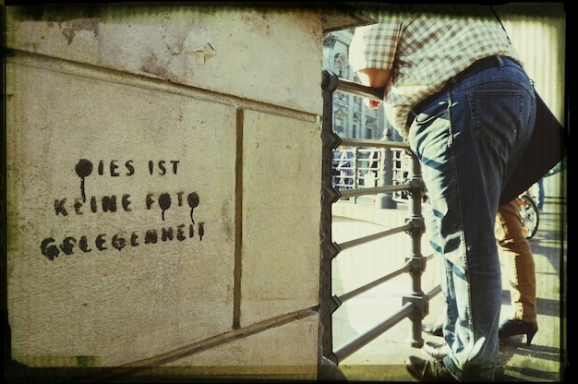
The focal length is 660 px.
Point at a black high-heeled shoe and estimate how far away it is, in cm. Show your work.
Pixel: (517, 329)
Endpoints: (499, 328), (537, 330)
Apparent size = √((537 − 499)² + (330 − 328)²) = 38 px
Physical size ≈ 18.1 cm
Depth = focal length × physical size / apparent size = 660 × 18.1 / 38 = 314.4 cm
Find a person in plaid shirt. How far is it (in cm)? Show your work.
Pixel: (454, 153)
Endpoints: (438, 6), (479, 380)
Apparent size = √((479 − 438)² + (380 − 6)²) = 376 px
Physical size ≈ 138.2 cm
Depth = focal length × physical size / apparent size = 660 × 138.2 / 376 = 242.6 cm
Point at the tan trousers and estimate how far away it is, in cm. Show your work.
Pixel: (517, 261)
Endpoints: (507, 203), (529, 321)
Apparent size = √((529 − 507)² + (321 − 203)²) = 120 px
Physical size ≈ 56.9 cm
Depth = focal length × physical size / apparent size = 660 × 56.9 / 120 = 312.9 cm
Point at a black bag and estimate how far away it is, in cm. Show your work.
Pixel: (537, 152)
Endpoints: (505, 203), (555, 116)
Apparent size = √((555 − 505)² + (203 − 116)²) = 100 px
Physical size ≈ 40.6 cm
Depth = focal length × physical size / apparent size = 660 × 40.6 / 100 = 268.0 cm
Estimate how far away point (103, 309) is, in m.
1.86
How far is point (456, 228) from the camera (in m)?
2.45
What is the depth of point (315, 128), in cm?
236.7
